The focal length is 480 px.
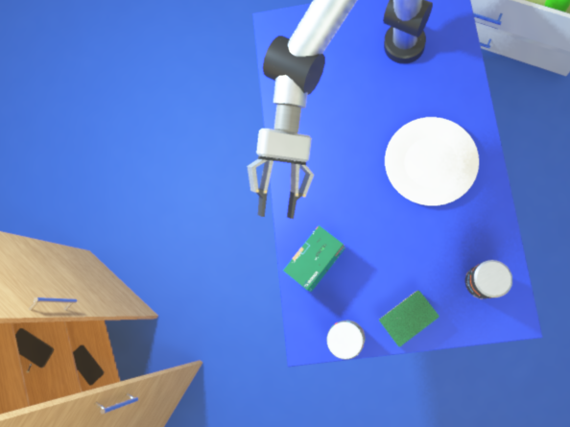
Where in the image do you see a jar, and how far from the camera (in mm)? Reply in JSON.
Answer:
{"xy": [345, 340], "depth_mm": 941}

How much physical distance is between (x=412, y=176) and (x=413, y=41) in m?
0.319

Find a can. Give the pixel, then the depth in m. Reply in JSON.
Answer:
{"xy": [488, 279], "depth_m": 0.914}

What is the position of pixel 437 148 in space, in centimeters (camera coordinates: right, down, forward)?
(35.9, -15.4, 109.4)

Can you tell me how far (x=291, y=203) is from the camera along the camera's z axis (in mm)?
873

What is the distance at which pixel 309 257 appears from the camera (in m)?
1.027

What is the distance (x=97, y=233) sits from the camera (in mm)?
1910

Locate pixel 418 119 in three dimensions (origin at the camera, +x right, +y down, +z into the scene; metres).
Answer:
(0.317, -0.223, 1.102)

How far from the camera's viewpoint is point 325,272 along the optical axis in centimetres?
108.0

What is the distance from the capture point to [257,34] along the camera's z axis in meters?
1.247

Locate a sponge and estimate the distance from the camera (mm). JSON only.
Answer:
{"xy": [409, 318], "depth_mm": 997}

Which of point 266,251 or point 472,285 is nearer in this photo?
point 472,285

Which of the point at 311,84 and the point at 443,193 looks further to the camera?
the point at 443,193

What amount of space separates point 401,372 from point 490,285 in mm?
793

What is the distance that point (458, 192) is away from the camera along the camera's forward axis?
105.3 centimetres

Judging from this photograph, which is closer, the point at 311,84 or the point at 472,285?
the point at 311,84

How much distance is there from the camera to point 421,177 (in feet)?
3.564

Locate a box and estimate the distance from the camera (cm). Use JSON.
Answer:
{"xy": [314, 258], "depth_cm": 102.4}

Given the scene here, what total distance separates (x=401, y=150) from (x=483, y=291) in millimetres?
377

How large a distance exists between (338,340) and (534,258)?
0.998 meters

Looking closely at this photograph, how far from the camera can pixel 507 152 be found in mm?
1677
